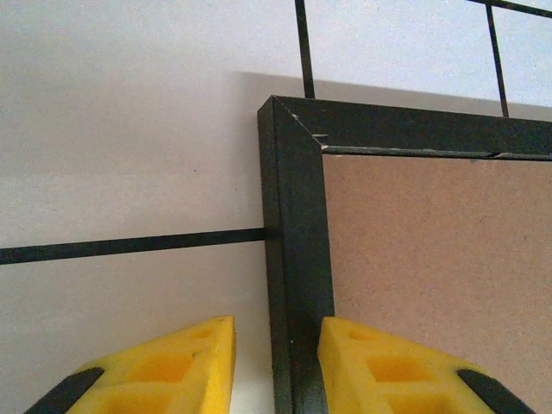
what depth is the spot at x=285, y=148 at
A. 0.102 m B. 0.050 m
A. 0.102 m
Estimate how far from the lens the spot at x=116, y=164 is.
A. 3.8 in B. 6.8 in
A. 3.8 in
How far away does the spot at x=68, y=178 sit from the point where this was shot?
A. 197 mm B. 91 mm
B. 91 mm
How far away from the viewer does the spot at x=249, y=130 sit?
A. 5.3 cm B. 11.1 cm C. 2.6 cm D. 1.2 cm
B. 11.1 cm
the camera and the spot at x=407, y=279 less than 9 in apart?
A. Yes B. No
A. Yes
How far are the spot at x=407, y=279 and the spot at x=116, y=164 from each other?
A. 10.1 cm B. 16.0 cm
A. 10.1 cm
